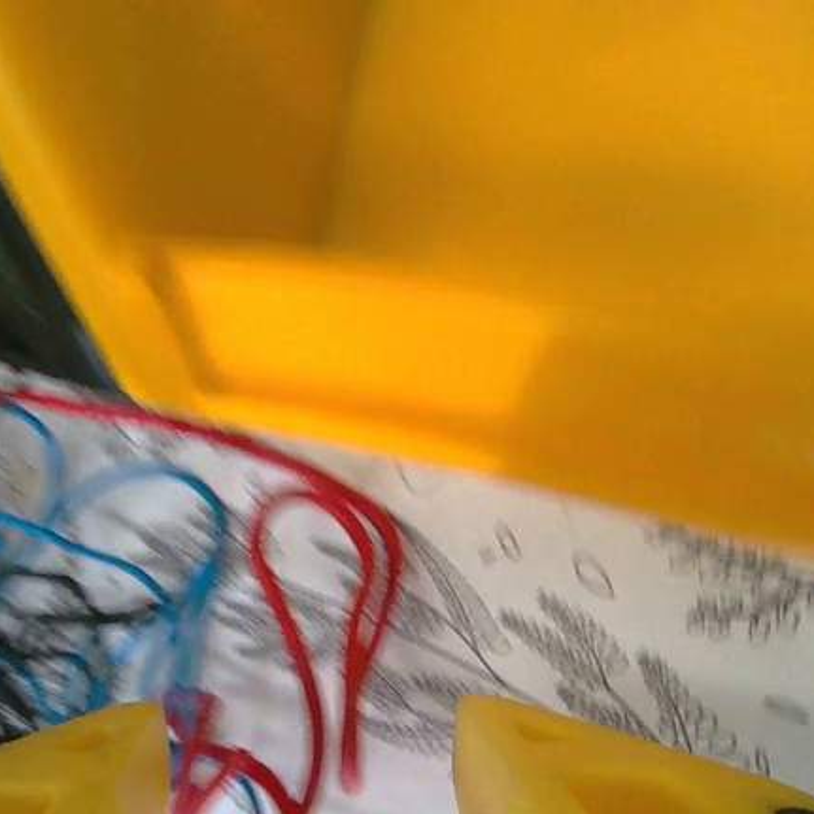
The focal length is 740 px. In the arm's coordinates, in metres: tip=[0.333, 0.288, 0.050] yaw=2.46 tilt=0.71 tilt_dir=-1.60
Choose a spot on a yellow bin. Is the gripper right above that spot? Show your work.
Yellow bin: pixel (558, 244)
Going straight down, the gripper lands at: (402, 684)
Error right in the image ≈ 0.030 m
Error up in the image ≈ 0.067 m
Image right, in the arm's axes = (cos(yaw), sin(yaw)) = (cos(2.46), sin(2.46)) = (-0.777, 0.630)
Image up, in the arm's axes = (-sin(yaw), cos(yaw)) = (-0.630, -0.777)
Move = error right × image right + error up × image up = 0.030 × (-0.777, 0.630) + 0.067 × (-0.630, -0.777) = (-0.066, -0.033) m
New position = tip + move = (0.333, 0.288) + (-0.066, -0.033) = (0.267, 0.255) m
Length of the move = √((-0.066)² + (-0.033)²) = 0.074 m
Lined up (within 0.02 m)? 0.074 ≥ 0.02, so no
